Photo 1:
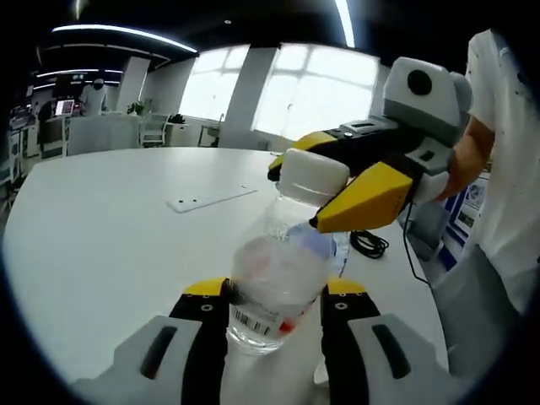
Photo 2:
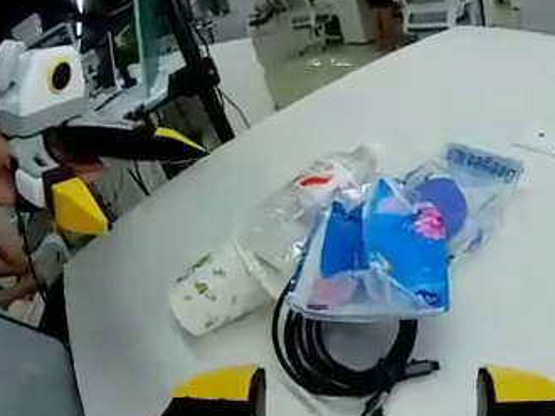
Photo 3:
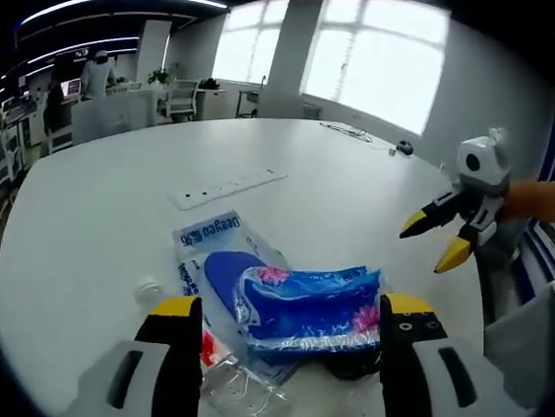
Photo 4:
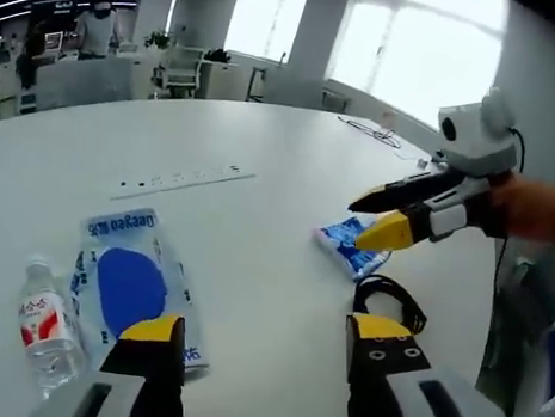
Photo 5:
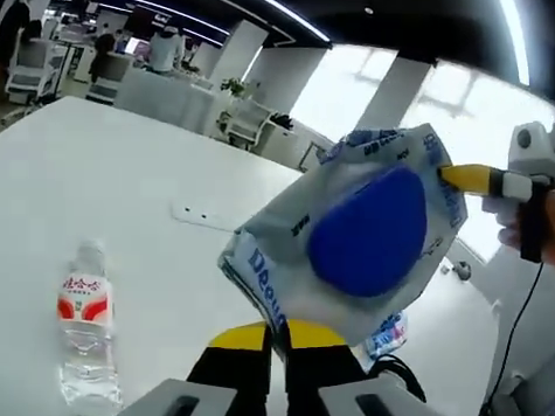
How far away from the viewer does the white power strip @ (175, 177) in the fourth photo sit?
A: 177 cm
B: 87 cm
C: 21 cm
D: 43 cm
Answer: D
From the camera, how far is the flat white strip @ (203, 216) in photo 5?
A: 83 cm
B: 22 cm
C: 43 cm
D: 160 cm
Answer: C
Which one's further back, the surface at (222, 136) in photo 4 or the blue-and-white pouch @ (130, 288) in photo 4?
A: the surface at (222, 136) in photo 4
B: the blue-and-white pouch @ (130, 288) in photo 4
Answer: A
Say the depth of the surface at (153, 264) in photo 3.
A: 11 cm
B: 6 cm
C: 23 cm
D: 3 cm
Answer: C
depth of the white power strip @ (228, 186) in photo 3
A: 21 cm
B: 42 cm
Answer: B
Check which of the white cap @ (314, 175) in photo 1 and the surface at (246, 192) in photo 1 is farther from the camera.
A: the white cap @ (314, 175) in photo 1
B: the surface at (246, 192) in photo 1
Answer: B
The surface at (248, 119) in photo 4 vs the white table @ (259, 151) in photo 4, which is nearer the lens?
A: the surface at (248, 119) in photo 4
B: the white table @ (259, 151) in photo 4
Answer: B
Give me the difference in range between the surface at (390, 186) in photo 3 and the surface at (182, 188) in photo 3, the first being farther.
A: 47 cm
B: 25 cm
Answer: B
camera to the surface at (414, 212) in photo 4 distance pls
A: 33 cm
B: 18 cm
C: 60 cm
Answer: B
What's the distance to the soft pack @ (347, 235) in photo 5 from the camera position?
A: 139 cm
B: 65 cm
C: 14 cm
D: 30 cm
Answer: C
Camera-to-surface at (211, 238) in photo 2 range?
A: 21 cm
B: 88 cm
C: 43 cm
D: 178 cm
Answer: C
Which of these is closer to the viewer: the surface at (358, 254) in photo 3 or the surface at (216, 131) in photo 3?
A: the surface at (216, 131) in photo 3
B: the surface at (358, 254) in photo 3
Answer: B
